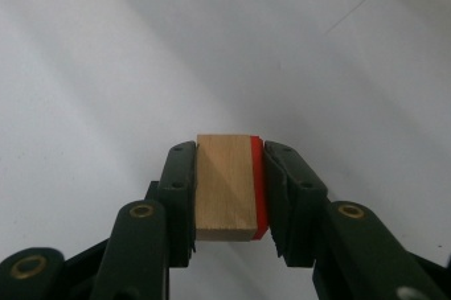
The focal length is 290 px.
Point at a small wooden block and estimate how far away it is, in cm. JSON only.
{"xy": [228, 189], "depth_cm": 8.2}
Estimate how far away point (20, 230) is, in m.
0.127
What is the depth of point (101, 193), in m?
0.129
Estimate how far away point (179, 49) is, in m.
0.143
